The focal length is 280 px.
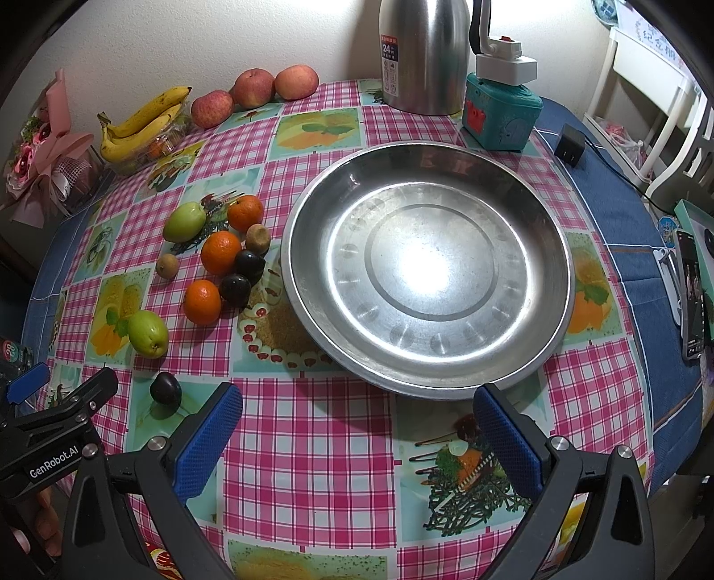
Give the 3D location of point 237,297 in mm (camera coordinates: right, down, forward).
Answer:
(-96, -7, 206)

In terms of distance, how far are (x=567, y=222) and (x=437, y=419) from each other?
0.250 metres

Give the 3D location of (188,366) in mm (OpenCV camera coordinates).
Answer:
(-145, 52, 201)

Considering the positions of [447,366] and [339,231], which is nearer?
[447,366]

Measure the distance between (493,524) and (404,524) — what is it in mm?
64

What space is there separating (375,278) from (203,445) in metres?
0.174

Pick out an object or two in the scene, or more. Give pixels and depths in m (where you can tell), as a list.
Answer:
- empty steel plate (429, 268): 0.216 m
- phone (692, 295)
- lone plum (165, 389): 0.174 m

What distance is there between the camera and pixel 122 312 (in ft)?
0.761

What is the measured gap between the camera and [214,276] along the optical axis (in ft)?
0.772

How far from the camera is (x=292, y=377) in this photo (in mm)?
192

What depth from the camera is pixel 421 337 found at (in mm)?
194

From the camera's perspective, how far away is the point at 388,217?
0.783 feet

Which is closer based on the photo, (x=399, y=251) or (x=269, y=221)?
(x=399, y=251)

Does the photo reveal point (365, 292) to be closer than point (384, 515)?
No

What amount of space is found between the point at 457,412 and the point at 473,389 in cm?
3.2

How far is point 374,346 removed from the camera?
0.193 metres

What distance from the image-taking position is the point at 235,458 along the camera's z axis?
16.6cm

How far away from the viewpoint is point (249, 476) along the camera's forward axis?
0.519 ft
